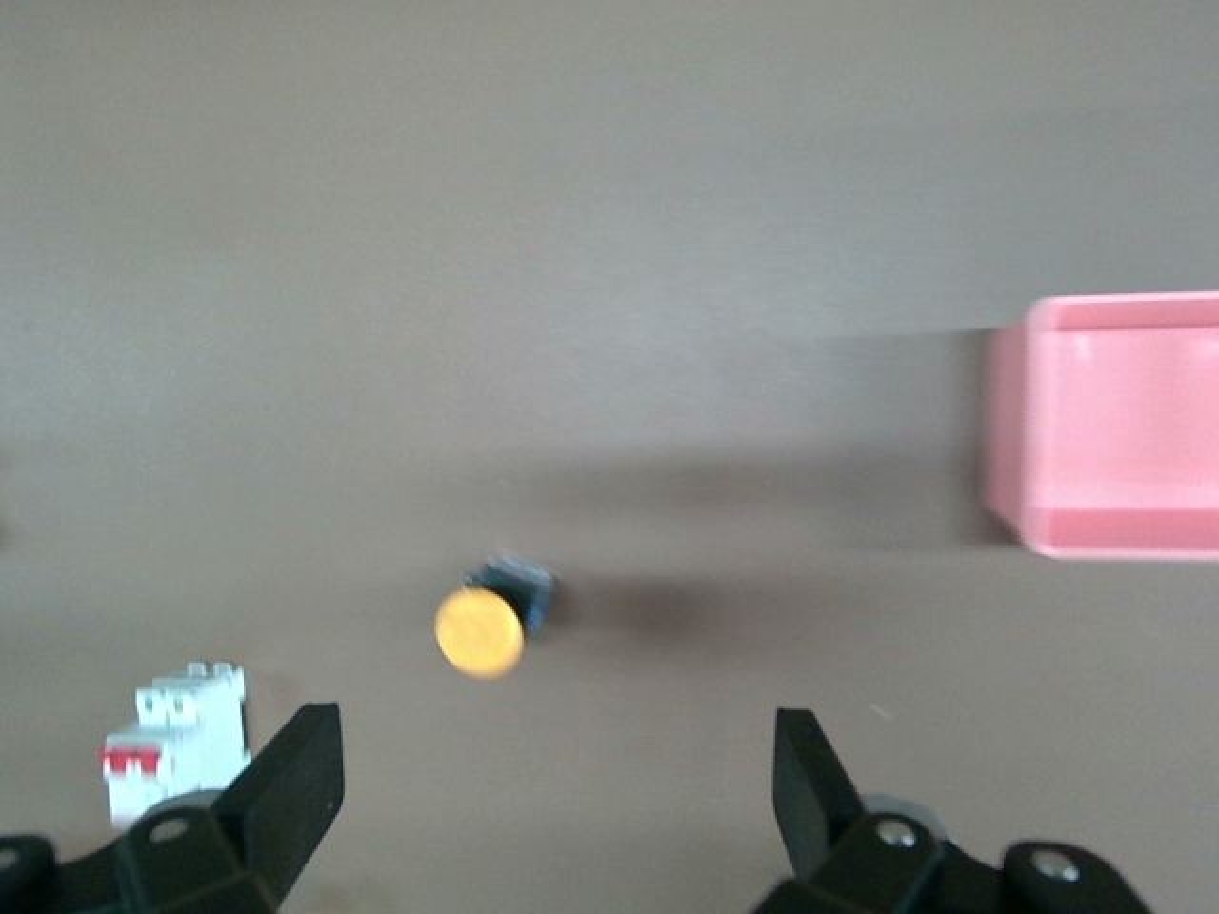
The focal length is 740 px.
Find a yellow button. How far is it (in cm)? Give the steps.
Position in the image: (480, 636)
Endpoints: (435, 633), (522, 633)
Span in pixels = 522 − 435 = 87 px
Real span ≈ 4.0 cm
Depth = focal length × real span ÷ span in pixels = 740 × 4.0 ÷ 87 = 34.0 cm
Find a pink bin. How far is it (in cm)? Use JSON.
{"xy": [1101, 438], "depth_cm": 36.3}
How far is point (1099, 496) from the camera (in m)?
0.366
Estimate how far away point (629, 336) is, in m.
0.389
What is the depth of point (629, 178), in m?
0.381
